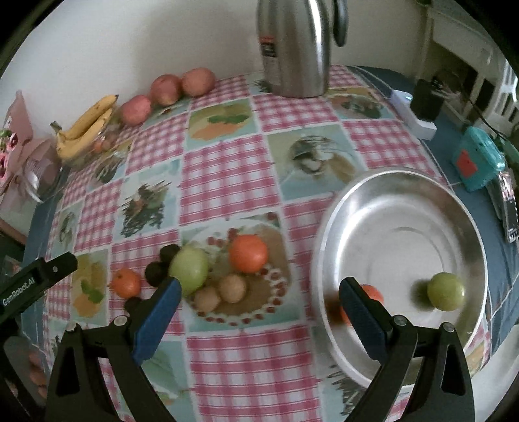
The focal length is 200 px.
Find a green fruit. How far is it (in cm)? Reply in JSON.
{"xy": [190, 264], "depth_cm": 17.0}
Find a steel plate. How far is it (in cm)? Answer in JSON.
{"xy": [395, 229], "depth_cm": 18.3}
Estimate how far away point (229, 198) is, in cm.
23.0
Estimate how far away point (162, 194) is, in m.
0.25
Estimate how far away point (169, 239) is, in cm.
21.9
